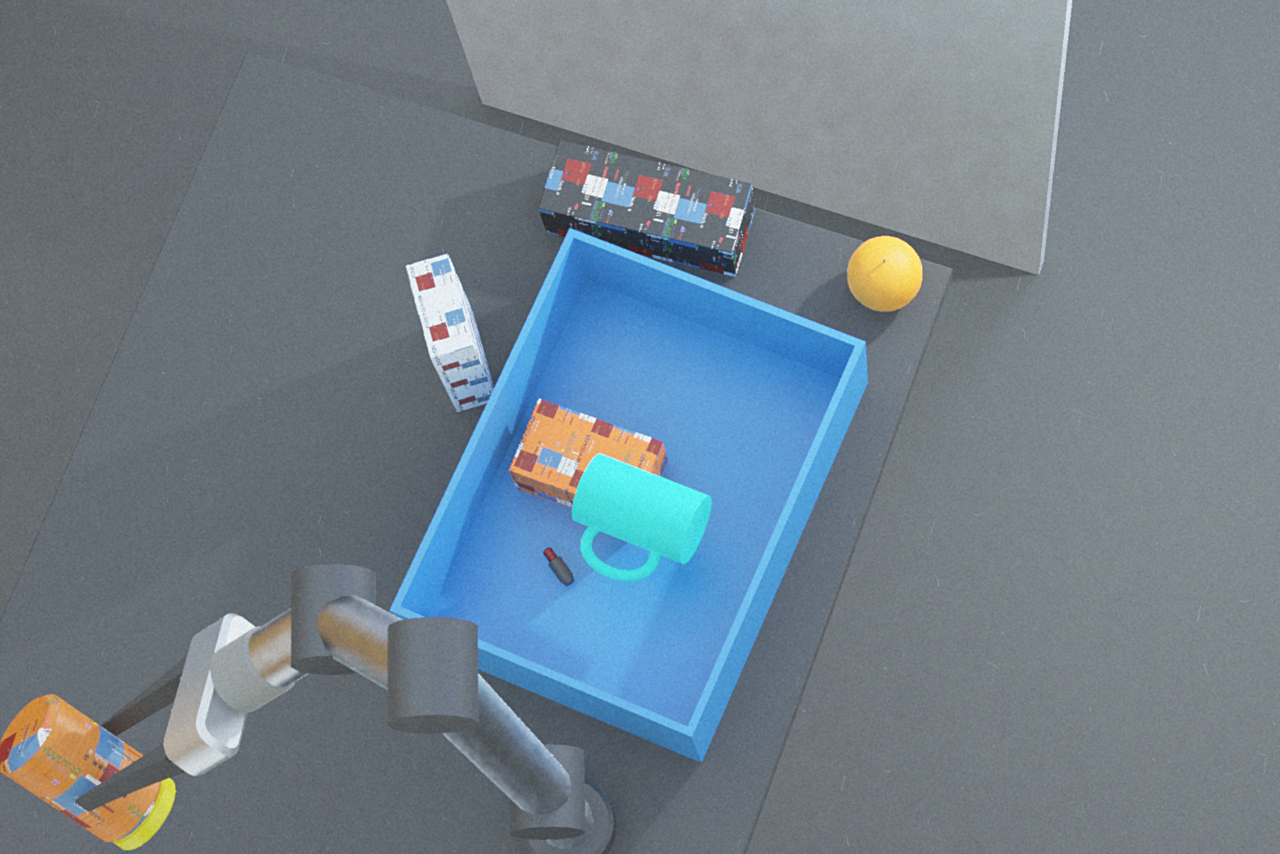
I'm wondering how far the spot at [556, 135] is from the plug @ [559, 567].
About 4.1 feet apart.
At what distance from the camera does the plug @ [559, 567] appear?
I'd estimate 9.2 feet.
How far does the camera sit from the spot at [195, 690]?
Depth: 7.6 feet.
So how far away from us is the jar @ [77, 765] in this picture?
The depth is 7.8 feet.
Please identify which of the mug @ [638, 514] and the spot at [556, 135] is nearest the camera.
Pretty sure it's the mug @ [638, 514].
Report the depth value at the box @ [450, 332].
Its depth is about 9.0 feet.
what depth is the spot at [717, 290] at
Roughly 9.1 feet.
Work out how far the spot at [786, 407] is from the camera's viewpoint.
Estimated at 9.3 feet.
